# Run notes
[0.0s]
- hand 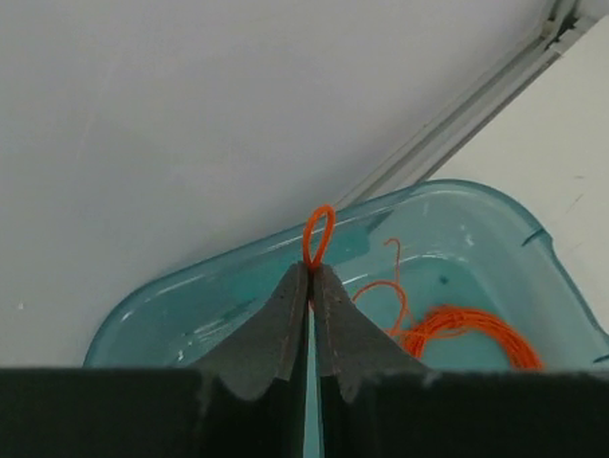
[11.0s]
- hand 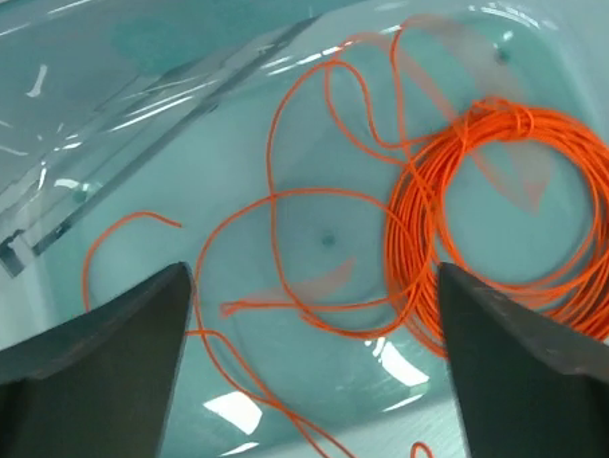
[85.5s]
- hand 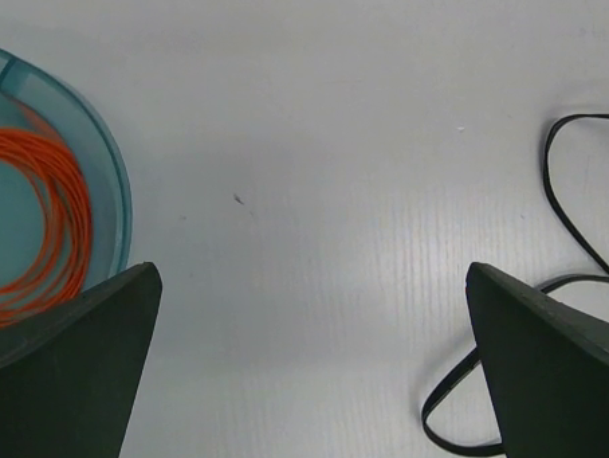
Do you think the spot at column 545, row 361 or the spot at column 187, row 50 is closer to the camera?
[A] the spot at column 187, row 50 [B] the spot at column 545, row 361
[B] the spot at column 545, row 361

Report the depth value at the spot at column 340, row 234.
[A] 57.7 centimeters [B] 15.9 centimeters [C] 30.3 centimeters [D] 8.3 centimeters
[C] 30.3 centimeters

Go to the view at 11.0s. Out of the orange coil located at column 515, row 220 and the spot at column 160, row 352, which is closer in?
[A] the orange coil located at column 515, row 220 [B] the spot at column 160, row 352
[B] the spot at column 160, row 352

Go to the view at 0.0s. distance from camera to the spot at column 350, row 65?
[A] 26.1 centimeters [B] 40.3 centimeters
[B] 40.3 centimeters

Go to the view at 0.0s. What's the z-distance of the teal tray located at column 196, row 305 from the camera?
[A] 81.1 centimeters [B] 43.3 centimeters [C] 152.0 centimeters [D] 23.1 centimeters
[B] 43.3 centimeters

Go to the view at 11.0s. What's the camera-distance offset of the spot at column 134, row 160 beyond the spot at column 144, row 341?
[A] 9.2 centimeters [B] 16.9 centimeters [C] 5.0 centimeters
[B] 16.9 centimeters

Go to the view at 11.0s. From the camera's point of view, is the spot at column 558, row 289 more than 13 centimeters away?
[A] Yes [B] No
[A] Yes

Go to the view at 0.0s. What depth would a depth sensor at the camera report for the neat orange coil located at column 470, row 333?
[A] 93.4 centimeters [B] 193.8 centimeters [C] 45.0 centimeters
[C] 45.0 centimeters

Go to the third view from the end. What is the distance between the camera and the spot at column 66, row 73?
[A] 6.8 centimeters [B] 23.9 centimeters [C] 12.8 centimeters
[B] 23.9 centimeters

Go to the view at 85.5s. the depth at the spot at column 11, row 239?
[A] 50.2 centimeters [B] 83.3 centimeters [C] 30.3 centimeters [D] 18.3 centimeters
[C] 30.3 centimeters

